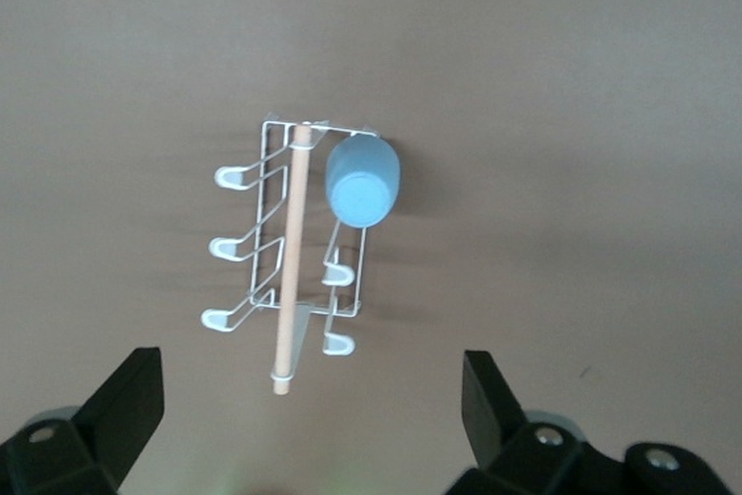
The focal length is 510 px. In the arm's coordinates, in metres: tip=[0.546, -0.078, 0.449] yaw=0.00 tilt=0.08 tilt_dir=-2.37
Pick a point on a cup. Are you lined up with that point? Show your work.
Cup: pixel (363, 181)
Going straight down, the gripper lands at: (352, 210)
Gap right in the picture ~ 0.010 m
Gap up in the picture ~ 0.026 m
Picture right, in the arm's axes = (cos(yaw), sin(yaw)) = (cos(0.00), sin(0.00)) = (1.000, 0.000)
Picture up, in the arm's axes = (-sin(yaw), cos(yaw)) = (0.000, 1.000)
Move = gap right * picture right + gap up * picture up = 0.010 * (1.000, 0.000) + 0.026 * (0.000, 1.000) = (0.010, 0.026) m
Target = tip + move = (0.546, -0.078) + (0.010, 0.026) = (0.556, -0.052) m
Length of the move = sqrt(0.010**2 + 0.026**2) = 0.028 m
Lined up (within 0.02 m)? 0.028 >= 0.02, so no
